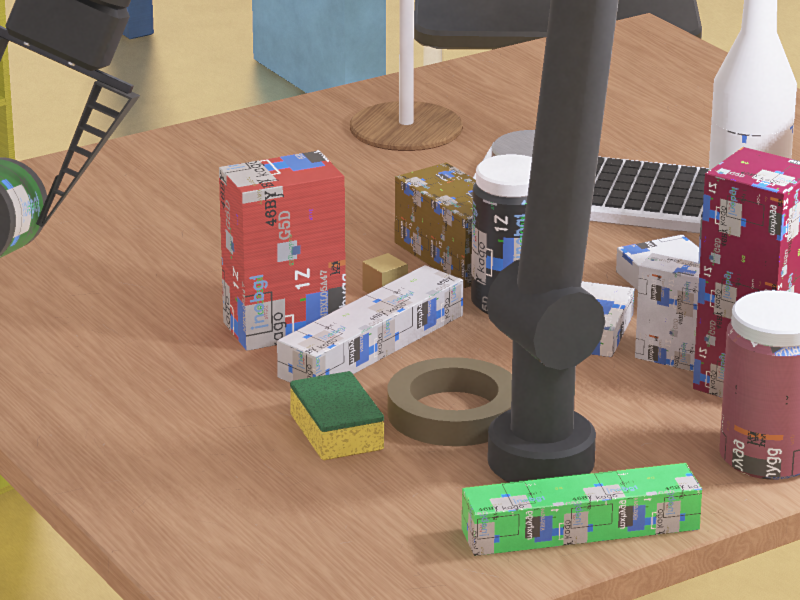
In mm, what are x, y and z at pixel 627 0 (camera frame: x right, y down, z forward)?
(354, -466, 4288)

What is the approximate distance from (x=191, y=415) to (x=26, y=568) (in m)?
1.378

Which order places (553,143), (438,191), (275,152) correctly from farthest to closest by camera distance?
(275,152) → (438,191) → (553,143)

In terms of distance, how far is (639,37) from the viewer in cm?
315.1

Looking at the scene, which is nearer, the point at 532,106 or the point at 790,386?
the point at 790,386

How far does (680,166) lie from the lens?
2.794m

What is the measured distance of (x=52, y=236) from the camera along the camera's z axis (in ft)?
8.779

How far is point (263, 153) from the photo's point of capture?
2.855 m

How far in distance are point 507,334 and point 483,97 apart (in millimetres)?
802

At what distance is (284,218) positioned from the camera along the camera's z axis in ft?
7.943

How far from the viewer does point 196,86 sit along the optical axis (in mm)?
5177

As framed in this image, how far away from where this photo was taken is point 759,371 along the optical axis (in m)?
2.217

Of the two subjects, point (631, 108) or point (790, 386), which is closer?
point (790, 386)

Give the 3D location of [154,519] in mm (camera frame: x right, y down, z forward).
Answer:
(-197, 176, 2207)

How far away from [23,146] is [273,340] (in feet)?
8.321

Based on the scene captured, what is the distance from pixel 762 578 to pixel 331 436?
4.914 ft

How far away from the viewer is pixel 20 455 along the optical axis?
90.45 inches

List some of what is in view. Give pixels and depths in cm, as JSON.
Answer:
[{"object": "box", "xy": [743, 248], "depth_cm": 231.6}]
